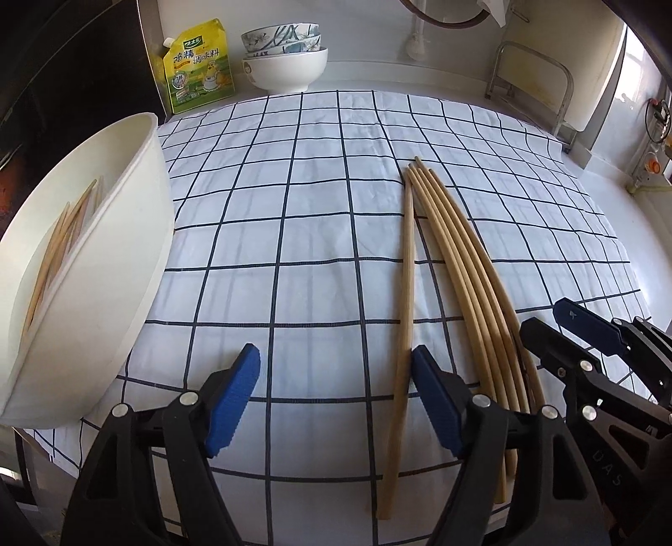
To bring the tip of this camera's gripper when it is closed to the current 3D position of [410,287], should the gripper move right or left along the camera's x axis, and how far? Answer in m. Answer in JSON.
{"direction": "right", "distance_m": 0.042}

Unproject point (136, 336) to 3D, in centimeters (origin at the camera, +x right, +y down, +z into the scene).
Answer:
(-11.6, 3.2, 11.4)

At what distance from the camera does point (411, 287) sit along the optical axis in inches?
5.48

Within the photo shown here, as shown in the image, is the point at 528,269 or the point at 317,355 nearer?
the point at 317,355

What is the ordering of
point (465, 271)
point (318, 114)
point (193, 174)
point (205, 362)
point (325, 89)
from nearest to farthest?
point (205, 362), point (465, 271), point (193, 174), point (318, 114), point (325, 89)

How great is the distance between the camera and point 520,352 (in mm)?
114

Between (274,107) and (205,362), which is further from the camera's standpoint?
(274,107)

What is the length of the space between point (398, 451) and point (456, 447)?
4.5 cm

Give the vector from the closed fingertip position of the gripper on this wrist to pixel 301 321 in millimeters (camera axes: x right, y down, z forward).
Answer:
(-17, -14, 1)

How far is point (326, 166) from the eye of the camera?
203mm

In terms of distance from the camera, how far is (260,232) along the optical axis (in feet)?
0.541

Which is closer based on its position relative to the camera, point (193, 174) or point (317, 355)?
point (317, 355)

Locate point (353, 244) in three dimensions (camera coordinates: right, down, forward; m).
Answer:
(0.011, -0.023, 0.158)

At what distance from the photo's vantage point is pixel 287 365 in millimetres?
119

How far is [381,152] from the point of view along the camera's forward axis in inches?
8.54

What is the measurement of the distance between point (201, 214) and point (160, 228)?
53mm

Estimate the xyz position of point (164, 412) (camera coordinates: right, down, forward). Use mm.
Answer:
(-56, 43, 62)

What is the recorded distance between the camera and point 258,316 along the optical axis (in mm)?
133

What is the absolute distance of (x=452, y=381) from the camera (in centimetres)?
8.4

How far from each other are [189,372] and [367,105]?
0.336 metres

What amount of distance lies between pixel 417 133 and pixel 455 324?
22.5 cm

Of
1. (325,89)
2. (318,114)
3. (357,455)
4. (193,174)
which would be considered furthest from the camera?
(325,89)

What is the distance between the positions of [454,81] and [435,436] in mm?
606

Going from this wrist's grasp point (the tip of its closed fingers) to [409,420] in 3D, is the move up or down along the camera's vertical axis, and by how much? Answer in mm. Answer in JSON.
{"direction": "down", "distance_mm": 30}

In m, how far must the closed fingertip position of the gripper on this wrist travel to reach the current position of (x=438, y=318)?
0.059

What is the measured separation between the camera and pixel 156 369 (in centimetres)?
11.4

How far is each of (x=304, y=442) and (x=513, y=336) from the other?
0.407 feet
